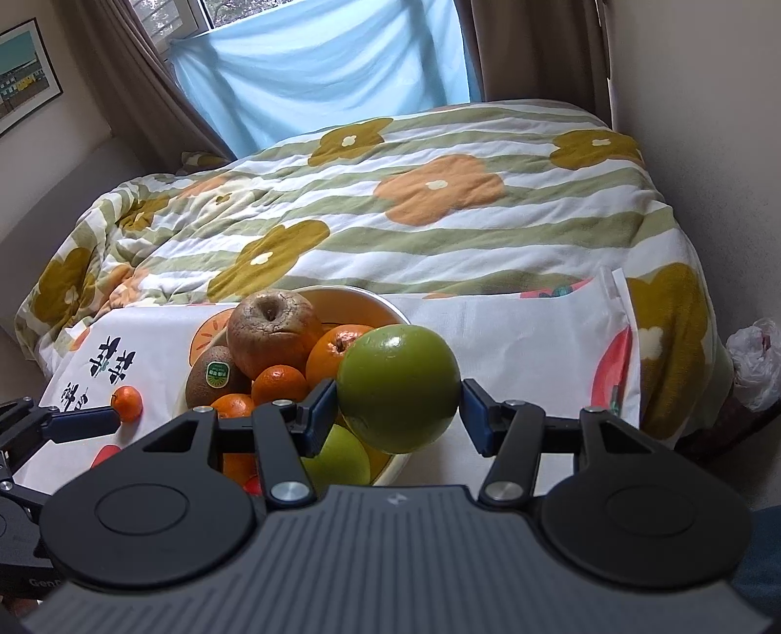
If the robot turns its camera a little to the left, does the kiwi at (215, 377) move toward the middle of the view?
yes
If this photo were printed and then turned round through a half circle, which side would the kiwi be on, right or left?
right
